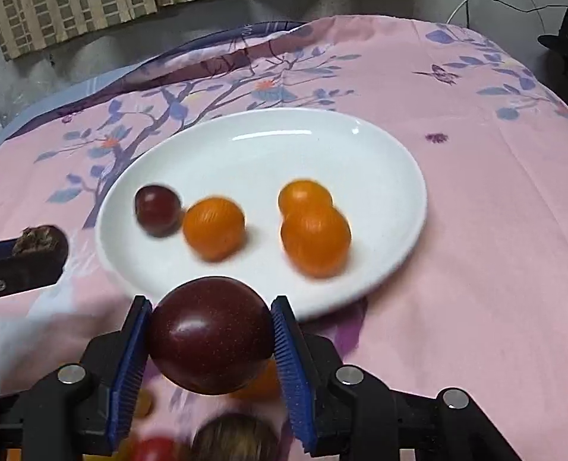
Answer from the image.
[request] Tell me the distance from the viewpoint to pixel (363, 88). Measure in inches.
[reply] 18.0
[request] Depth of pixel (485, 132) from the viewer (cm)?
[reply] 34.0
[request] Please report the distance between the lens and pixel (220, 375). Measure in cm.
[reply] 10.6
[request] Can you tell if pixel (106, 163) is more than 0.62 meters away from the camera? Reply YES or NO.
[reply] NO
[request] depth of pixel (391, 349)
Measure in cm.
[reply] 20.0
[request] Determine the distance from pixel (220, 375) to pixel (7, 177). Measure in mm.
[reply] 501
